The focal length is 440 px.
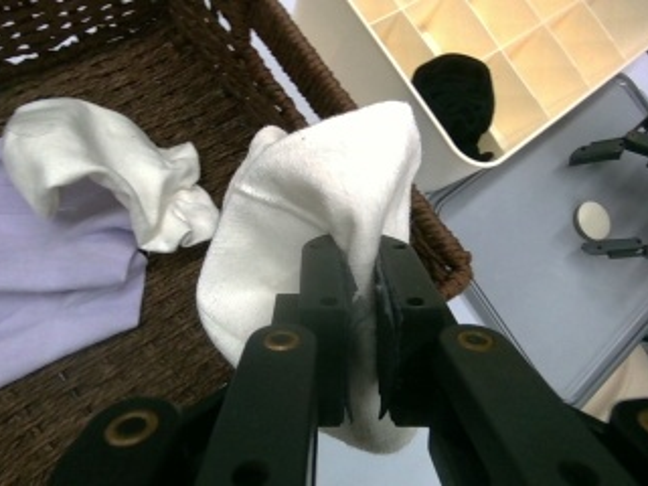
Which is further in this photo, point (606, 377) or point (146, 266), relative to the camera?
point (606, 377)

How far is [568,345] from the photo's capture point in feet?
1.18

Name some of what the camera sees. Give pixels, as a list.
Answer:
- wicker basket [337,106]

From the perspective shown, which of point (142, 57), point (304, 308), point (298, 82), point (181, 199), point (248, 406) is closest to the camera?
point (248, 406)

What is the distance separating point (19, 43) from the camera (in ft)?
0.85

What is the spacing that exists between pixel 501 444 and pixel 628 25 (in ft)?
1.56

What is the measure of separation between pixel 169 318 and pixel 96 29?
199 millimetres

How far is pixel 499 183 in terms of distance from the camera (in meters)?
0.38

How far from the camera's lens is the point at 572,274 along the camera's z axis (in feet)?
1.24

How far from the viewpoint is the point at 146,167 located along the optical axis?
0.25 metres

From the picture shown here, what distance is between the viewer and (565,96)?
0.38m

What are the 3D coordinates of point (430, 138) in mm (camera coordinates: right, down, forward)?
(69, -68, 285)

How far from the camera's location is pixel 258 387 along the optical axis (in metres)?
0.06

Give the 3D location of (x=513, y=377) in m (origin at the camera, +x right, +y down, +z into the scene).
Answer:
(0.027, 0.019, 0.063)

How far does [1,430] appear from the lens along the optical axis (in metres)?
0.23

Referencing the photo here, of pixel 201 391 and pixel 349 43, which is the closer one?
pixel 201 391

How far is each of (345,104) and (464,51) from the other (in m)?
0.21

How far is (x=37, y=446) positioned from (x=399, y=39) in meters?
0.36
